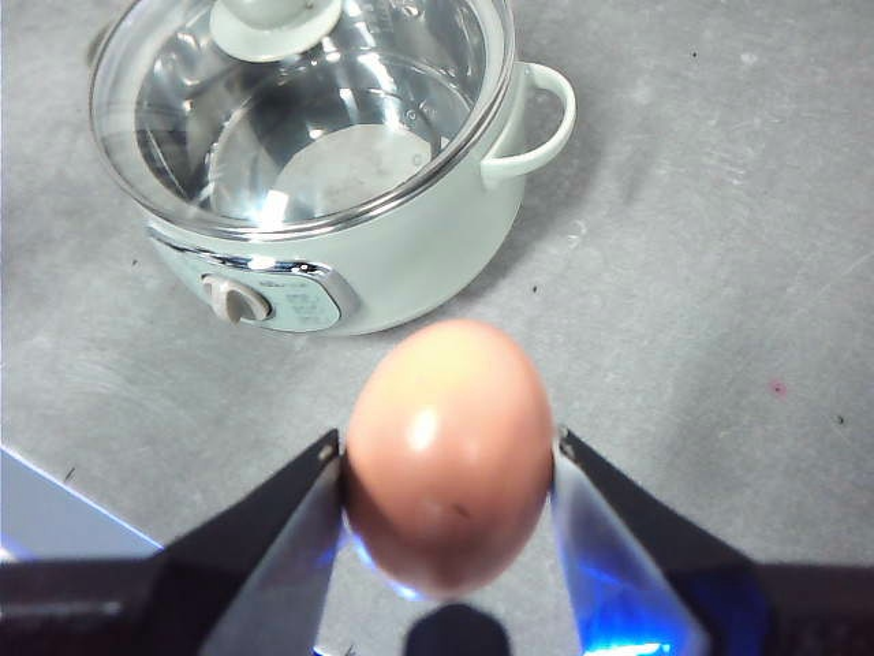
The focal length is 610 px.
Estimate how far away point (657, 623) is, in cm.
8.1
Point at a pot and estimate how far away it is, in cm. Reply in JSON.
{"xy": [325, 187], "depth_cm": 44.3}
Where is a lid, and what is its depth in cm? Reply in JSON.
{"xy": [298, 144], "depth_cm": 47.2}
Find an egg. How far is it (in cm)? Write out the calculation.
Pixel: (447, 463)
Edges: (405, 585), (491, 327)
Span in the image = √((491 - 405)² + (585 - 327)²) = 272 px
Real span ≈ 5.1 cm
Distance = focal length × real span / span in the image = 610 × 5.1 / 272 = 11.4 cm
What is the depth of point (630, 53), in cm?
49.8
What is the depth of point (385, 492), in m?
0.11
